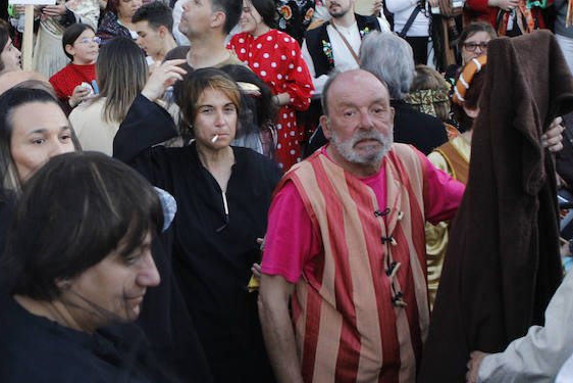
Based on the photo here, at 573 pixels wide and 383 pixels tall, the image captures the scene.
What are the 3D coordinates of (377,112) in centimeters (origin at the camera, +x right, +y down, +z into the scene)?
(31, -27, 337)

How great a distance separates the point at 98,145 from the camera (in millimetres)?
4415

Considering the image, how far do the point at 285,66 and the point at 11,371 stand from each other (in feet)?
12.8

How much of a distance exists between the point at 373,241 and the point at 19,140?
48.9 inches

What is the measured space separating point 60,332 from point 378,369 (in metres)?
1.65

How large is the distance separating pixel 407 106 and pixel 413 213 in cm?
165

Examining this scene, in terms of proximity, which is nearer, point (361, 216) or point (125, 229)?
point (125, 229)

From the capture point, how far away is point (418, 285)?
135 inches

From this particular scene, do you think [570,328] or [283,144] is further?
[283,144]

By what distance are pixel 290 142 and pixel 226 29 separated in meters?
1.03

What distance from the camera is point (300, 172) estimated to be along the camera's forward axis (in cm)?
334

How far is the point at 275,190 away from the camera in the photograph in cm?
362

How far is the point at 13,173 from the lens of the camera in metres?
2.87

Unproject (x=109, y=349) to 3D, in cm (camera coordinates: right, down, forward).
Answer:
(-35, 31, 191)

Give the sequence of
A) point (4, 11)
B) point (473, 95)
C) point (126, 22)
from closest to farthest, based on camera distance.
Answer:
point (473, 95), point (126, 22), point (4, 11)

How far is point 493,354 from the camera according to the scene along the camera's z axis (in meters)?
2.79

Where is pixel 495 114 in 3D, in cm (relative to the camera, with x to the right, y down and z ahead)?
(58, -22, 280)

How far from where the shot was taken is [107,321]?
1965 millimetres

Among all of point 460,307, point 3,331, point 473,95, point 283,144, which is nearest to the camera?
point 3,331

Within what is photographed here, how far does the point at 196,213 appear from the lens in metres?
3.73

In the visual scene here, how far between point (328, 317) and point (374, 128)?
0.65 m

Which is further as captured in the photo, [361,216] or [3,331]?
[361,216]

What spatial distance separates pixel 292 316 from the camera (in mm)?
3444
